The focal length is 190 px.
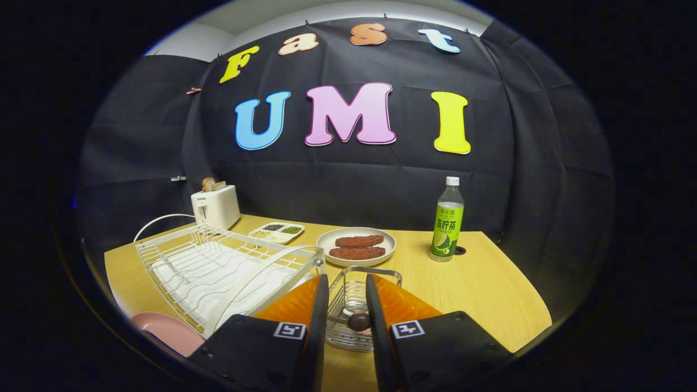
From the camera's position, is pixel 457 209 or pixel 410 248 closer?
pixel 457 209

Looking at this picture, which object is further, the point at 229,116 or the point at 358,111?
the point at 229,116

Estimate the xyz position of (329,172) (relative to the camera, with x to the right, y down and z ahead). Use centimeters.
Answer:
(-7.3, -10.1, 69.7)

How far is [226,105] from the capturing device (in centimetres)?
72.8

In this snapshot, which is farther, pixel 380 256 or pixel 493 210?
pixel 493 210

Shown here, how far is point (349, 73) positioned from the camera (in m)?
0.61

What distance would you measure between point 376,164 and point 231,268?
1.930 feet

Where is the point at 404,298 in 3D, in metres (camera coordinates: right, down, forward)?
(0.036, 0.075, 0.098)

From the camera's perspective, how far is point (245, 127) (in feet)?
2.38

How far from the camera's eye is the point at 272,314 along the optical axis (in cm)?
7.6

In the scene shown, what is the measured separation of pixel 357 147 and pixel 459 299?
24.27 inches

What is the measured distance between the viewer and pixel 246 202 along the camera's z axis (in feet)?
2.60

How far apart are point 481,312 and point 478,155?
0.66 metres

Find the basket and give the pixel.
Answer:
(349, 309)

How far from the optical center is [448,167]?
0.62 meters

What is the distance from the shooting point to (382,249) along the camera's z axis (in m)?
0.42

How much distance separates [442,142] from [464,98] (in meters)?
0.27

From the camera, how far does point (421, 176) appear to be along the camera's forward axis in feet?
2.11
